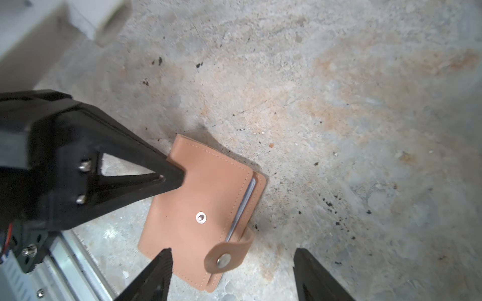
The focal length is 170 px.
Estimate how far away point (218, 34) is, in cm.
15.9
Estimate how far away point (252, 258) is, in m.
0.140
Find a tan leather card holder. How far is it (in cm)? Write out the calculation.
Pixel: (191, 213)
Edge pixels: (177, 275), (227, 156)
Size in the image = √((227 - 177)² + (275 - 156)²) = 129 px
Physical size ≈ 10.6 cm
Distance = focal length × physical size / size in the image = 170 × 10.6 / 129 = 14.0 cm
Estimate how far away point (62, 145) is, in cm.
9.2
